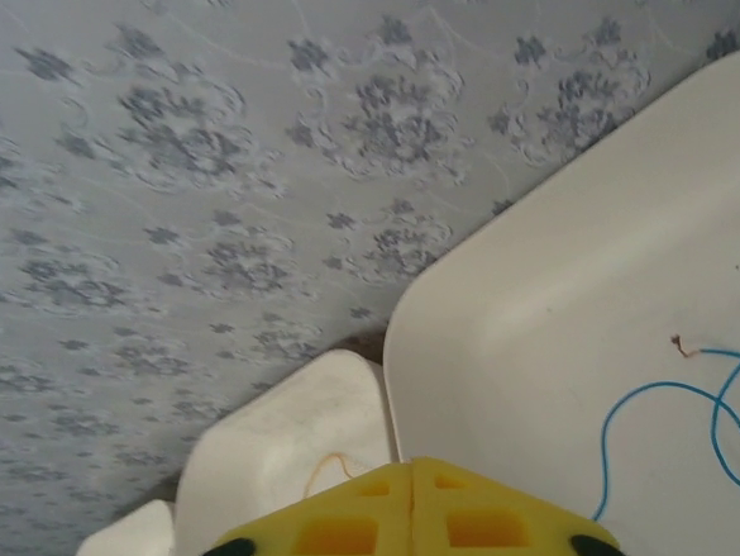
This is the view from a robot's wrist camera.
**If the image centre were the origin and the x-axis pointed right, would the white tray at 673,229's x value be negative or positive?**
positive

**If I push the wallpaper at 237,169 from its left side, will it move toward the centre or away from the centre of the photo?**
toward the centre

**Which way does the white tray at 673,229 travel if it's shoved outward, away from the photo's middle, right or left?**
right

